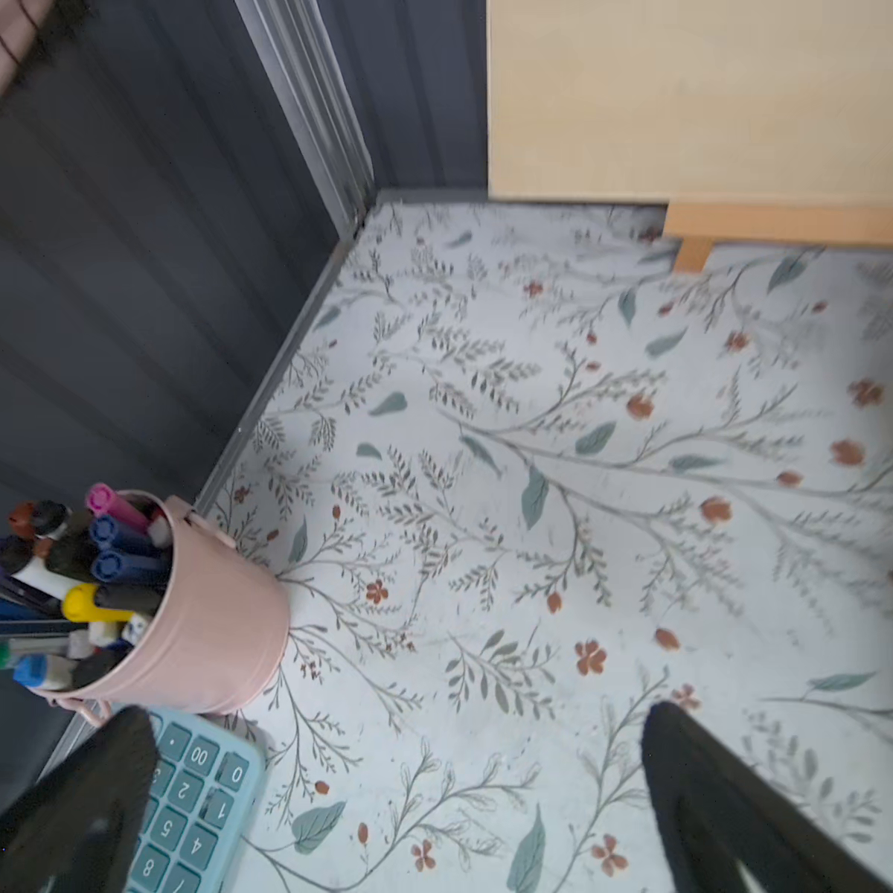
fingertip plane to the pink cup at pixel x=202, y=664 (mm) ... 121
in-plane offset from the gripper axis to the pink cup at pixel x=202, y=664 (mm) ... left by 98, then down by 123
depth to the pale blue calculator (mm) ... 282
